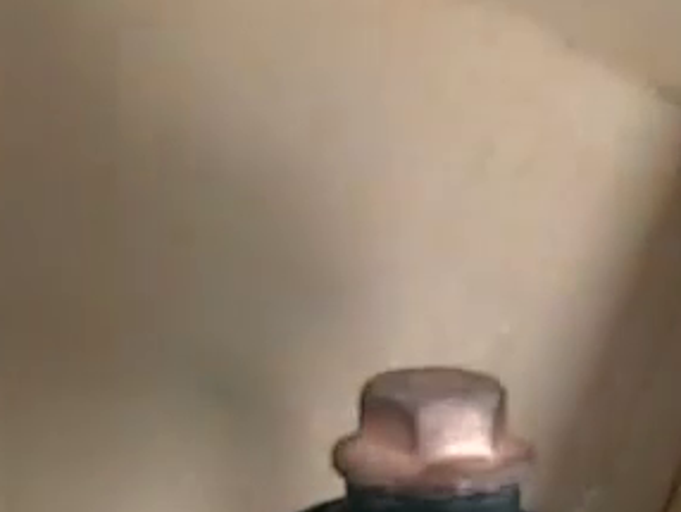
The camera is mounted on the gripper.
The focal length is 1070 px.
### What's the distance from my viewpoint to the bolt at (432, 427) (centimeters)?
About 10.7 centimeters.

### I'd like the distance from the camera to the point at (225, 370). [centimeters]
Close to 19.6 centimeters.

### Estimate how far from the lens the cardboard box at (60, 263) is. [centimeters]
Roughly 20.1 centimeters from the viewpoint.

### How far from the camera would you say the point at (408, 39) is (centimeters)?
Close to 21.1 centimeters.

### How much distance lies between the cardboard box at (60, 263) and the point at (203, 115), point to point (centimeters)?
About 3.7 centimeters apart.

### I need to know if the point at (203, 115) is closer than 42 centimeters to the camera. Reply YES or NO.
YES

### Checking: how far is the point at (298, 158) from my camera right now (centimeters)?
Roughly 20.5 centimeters from the viewpoint.

